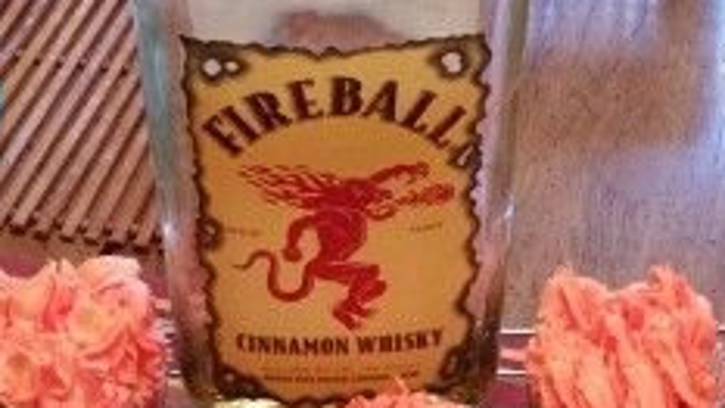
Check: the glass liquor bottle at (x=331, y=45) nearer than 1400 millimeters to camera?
yep

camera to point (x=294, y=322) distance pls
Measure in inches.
I'd say 30.4 inches.

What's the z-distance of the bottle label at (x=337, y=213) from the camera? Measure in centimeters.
Maybe 75.2 centimeters.

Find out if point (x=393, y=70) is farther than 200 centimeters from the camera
nope

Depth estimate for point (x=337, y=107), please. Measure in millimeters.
It's 734 millimeters away.

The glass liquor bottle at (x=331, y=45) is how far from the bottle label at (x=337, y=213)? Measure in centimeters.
Looks like 4.4 centimeters.

